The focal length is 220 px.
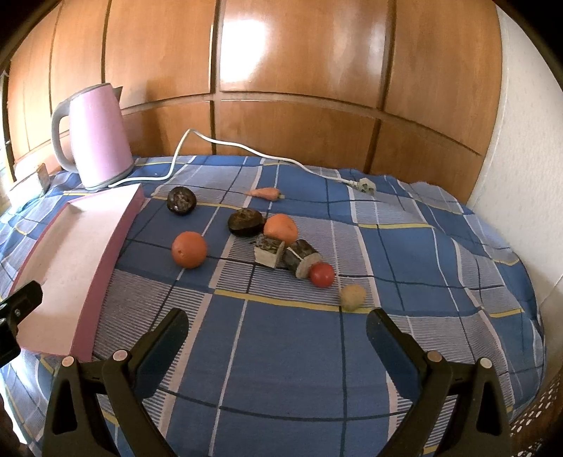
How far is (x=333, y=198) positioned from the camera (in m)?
0.347

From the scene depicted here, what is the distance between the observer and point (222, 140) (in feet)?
1.548

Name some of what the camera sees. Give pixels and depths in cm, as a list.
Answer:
- pale round fruit (353,297): 19.1 cm
- small carrot (266,193): 33.8 cm
- red tomato (321,275): 20.9 cm
- plug (366,184): 37.9 cm

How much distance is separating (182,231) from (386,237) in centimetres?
29.2

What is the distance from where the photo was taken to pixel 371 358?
0.158 meters

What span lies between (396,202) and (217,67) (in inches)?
19.65

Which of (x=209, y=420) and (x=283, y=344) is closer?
(x=209, y=420)

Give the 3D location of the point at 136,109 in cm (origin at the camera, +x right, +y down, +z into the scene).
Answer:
(-38.9, -37.6, 41.3)

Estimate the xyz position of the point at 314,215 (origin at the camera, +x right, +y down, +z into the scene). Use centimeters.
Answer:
(5.6, -4.6, 32.3)

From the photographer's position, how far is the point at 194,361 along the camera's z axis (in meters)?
0.146

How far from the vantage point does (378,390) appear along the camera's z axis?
13.3 centimetres

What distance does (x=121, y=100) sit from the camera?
386mm

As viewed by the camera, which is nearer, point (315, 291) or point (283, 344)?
point (283, 344)

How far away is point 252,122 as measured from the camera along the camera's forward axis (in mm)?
439

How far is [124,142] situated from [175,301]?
0.412 metres

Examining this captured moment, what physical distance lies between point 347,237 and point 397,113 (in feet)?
1.178

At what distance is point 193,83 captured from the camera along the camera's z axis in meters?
0.376

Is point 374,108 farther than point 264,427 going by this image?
Yes
